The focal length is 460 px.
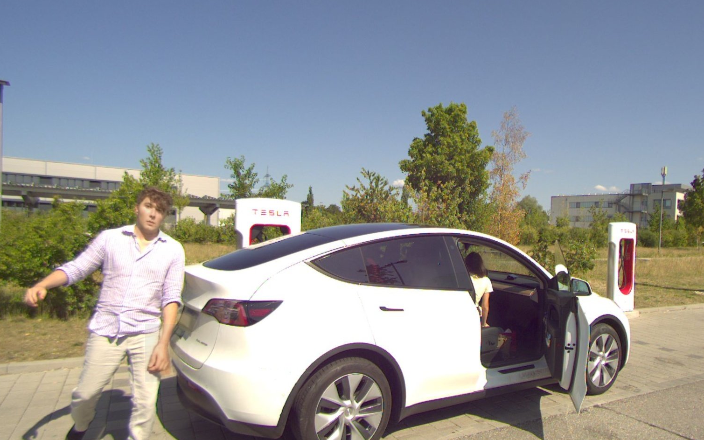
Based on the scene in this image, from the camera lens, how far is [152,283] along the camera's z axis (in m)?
3.17

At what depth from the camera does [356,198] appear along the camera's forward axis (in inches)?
1376

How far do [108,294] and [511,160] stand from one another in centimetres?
2952

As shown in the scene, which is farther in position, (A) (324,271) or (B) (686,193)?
(B) (686,193)

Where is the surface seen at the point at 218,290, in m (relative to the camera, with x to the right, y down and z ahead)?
(-0.85, 0.44, 3.01)

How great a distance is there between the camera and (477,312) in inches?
168

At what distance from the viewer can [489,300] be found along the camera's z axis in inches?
185

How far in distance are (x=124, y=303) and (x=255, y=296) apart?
841 mm

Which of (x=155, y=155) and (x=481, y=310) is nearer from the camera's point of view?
(x=481, y=310)

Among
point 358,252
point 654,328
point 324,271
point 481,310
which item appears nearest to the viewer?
point 324,271

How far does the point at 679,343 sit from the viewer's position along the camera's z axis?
21.0 feet

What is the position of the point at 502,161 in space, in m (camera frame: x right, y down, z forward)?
(9.81, -3.66, 29.41)

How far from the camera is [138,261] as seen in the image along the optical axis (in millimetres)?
3078

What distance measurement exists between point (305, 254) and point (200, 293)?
2.41ft

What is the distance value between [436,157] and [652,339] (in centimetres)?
797

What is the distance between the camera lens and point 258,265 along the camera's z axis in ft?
10.4

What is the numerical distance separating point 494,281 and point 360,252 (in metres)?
1.93

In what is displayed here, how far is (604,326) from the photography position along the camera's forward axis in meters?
4.40

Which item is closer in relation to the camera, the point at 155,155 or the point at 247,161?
the point at 247,161

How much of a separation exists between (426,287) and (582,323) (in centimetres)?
184

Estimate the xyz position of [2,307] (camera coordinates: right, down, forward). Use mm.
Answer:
(-4914, 1198, 6911)

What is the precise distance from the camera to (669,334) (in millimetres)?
6934

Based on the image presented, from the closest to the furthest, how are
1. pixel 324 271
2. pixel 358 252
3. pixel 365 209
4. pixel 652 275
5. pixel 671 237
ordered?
pixel 324 271 < pixel 358 252 < pixel 652 275 < pixel 365 209 < pixel 671 237
